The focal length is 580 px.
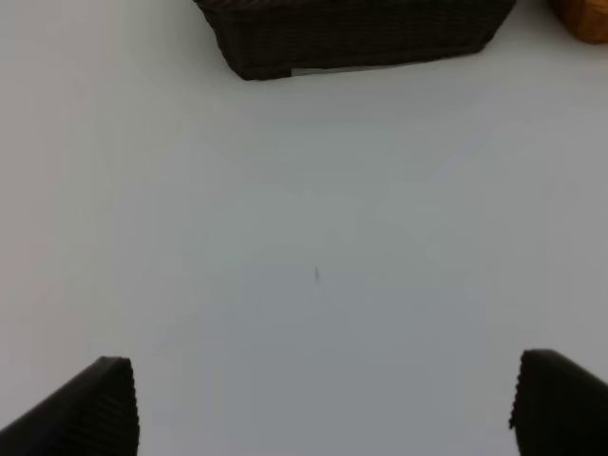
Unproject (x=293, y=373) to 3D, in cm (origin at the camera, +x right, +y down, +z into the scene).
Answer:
(-0.6, 9.6, 37.4)

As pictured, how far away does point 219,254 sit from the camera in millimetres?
421

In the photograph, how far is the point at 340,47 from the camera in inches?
19.28

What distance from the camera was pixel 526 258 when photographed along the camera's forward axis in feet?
1.390

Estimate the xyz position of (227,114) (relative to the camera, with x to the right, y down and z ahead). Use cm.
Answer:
(-6.4, -9.5, 49.3)

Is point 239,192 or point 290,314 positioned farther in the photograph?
point 239,192

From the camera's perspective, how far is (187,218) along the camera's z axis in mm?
437

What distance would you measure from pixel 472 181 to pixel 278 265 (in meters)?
0.171

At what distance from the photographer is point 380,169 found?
46.5 centimetres

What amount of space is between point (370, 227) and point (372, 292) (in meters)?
0.054

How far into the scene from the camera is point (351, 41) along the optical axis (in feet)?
1.587

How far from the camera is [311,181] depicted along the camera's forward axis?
45.7cm

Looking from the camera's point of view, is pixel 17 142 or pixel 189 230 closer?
pixel 189 230

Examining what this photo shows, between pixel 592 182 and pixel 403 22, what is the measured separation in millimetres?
198

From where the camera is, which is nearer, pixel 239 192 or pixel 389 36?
pixel 239 192

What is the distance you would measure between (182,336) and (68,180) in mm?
163

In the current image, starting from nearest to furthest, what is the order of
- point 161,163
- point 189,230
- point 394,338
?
point 394,338
point 189,230
point 161,163

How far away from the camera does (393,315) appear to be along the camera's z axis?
39.7 cm

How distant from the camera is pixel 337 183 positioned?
457mm

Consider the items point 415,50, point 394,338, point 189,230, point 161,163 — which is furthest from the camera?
point 415,50

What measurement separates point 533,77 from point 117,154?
36.9 cm

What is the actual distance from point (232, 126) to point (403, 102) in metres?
0.150

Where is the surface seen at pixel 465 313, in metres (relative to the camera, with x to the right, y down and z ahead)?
(0.112, 0.060, 0.399)
